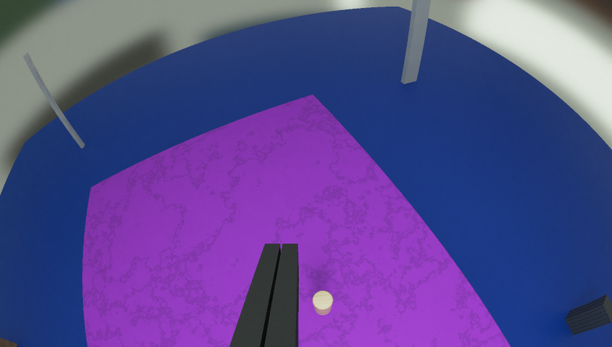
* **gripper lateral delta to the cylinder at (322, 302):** 3.6cm to the right
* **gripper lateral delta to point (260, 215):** 6.6cm to the left
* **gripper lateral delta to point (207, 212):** 17.8cm to the left
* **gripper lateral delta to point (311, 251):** 2.6cm to the right
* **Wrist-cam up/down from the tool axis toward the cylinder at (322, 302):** down
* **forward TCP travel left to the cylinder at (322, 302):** 15.2cm
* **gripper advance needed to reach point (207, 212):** 34.3cm
